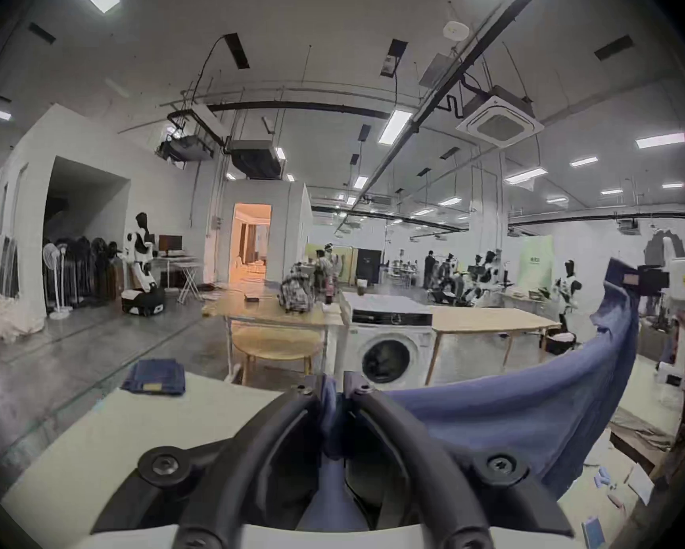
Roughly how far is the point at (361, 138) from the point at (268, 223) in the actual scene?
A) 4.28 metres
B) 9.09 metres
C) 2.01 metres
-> A) 4.28 metres
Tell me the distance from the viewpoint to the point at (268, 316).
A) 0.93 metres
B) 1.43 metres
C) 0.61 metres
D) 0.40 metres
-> B) 1.43 metres
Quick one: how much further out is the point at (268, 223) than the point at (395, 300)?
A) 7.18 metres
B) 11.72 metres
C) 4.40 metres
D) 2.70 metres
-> C) 4.40 metres
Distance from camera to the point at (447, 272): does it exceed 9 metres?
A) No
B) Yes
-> A) No
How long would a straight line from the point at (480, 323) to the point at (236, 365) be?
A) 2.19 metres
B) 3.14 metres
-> A) 2.19 metres
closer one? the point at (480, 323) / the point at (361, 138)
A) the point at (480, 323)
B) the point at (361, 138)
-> A) the point at (480, 323)
